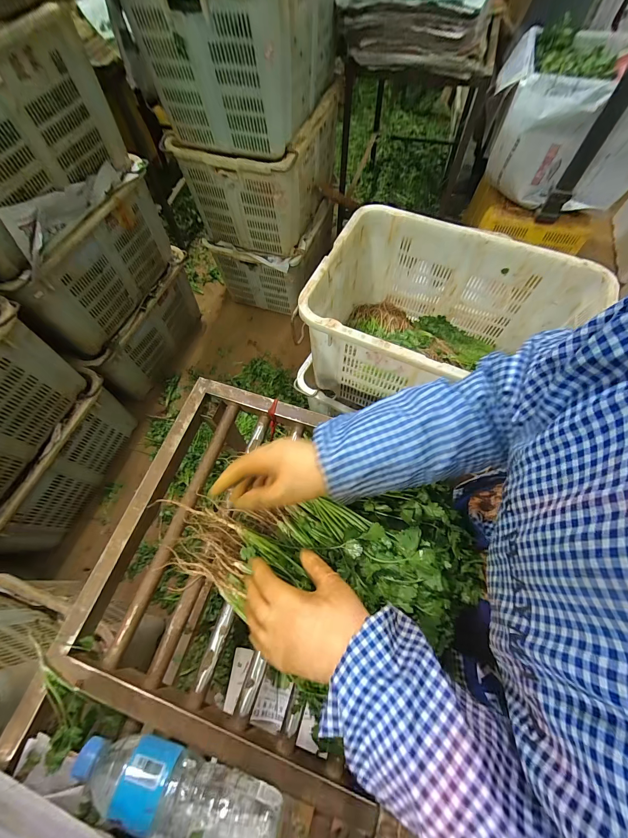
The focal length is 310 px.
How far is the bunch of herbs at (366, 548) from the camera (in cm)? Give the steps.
Edge pixels: (170, 565), (482, 554)
Actual span ≈ 40.1 cm
Span in pixels = √((482 − 170)² + (565 − 554)²) = 312 px
Depth = focal length × actual span ÷ span in pixels = 310 × 40.1 ÷ 312 = 39.8 cm
